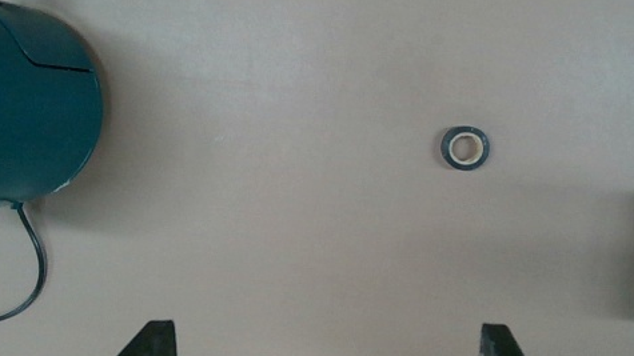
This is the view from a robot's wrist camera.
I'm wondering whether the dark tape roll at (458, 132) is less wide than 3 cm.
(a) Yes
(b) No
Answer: b
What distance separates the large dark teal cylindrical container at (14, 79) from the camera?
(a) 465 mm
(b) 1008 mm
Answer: a
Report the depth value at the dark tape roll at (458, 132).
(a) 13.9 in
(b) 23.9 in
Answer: b
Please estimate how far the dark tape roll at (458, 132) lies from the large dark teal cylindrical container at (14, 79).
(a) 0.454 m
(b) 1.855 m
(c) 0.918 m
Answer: a
